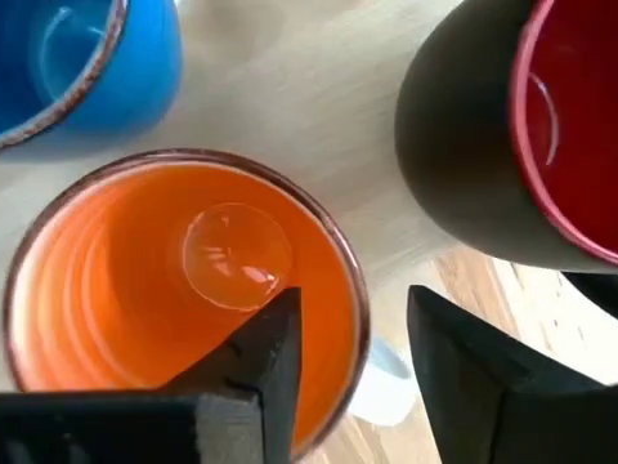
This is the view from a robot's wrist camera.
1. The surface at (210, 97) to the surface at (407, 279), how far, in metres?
approximately 0.154 m
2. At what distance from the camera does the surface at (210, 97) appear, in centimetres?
approximately 19.3 cm
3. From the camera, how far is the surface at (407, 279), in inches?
approximately 10.1 in
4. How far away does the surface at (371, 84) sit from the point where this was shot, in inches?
approximately 7.8 in
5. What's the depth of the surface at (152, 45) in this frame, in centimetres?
approximately 11.8 cm
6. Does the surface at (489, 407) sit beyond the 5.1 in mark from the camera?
no
